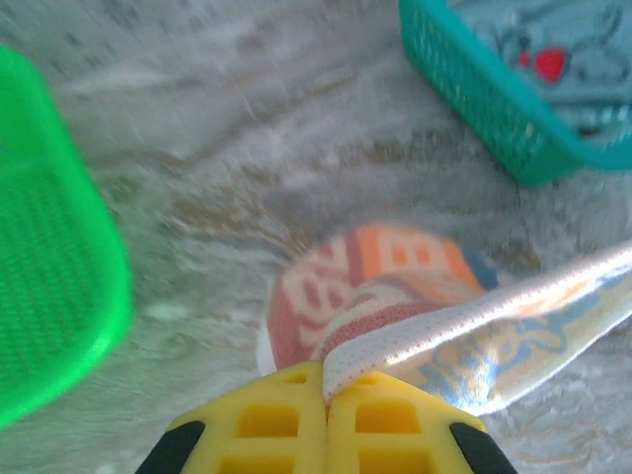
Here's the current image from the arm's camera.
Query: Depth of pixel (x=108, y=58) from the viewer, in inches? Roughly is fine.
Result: Around 16 inches.
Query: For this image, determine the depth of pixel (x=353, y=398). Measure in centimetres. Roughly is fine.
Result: 7 centimetres.
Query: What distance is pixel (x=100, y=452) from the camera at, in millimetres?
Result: Pixel (x=100, y=452) sits about 268 millimetres away.
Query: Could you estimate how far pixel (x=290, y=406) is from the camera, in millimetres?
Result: The depth is 70 millimetres.
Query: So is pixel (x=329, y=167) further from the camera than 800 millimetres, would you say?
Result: No.
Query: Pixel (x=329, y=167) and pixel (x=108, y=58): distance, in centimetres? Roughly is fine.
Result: Around 26 centimetres, point to point.
